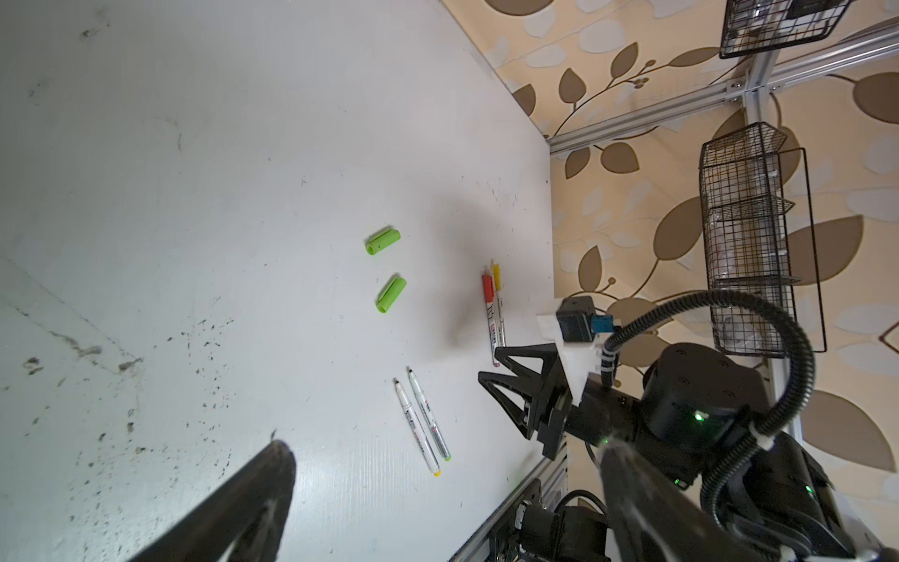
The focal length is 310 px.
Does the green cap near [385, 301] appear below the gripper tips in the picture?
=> no
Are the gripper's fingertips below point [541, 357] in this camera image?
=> yes
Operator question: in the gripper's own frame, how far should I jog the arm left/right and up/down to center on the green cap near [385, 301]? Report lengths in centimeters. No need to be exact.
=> 6 left, 7 down
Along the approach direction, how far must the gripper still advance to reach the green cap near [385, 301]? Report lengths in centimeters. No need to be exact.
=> 21
